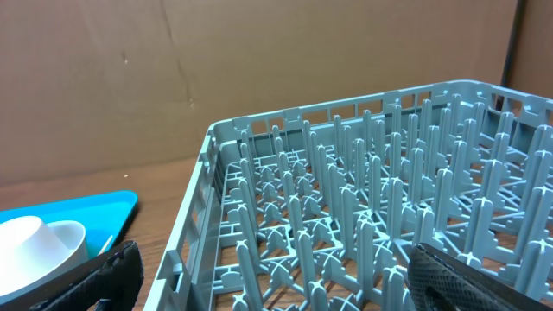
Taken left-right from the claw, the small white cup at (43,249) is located 26.1 cm to the left.
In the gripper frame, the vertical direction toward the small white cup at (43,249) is down.
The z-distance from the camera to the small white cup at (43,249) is 31.3 cm.
